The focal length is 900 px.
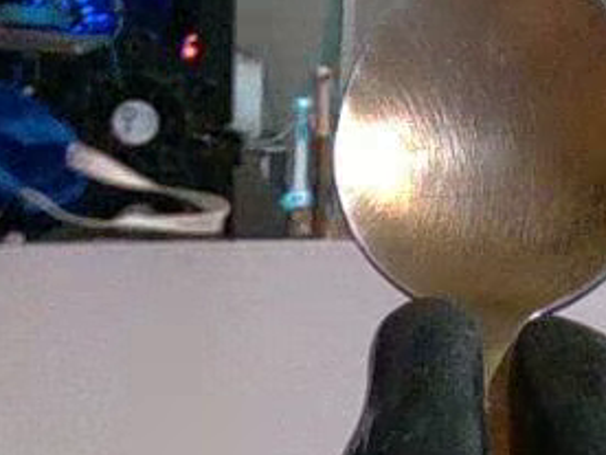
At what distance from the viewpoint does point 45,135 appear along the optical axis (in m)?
0.929

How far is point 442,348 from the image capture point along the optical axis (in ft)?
0.290

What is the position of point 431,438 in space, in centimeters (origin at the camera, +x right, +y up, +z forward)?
(1.0, -1.7, 7.1)

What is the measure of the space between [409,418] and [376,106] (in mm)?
68

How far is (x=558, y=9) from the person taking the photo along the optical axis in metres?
0.130

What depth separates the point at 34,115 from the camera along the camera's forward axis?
3.049 feet

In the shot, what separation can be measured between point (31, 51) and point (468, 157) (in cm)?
98.4

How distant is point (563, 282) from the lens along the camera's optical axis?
0.118 metres

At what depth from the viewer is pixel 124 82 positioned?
40.98 inches

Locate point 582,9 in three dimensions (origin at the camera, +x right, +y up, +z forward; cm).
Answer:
(4.1, 3.2, 13.0)

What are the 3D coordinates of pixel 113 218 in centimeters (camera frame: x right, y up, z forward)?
(-17.8, 0.7, 89.0)

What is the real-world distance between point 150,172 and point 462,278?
0.955 metres

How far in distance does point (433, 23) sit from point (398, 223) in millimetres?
32

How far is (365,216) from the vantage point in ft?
0.422

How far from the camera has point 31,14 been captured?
1.293m

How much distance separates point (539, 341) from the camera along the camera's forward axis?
0.305 ft
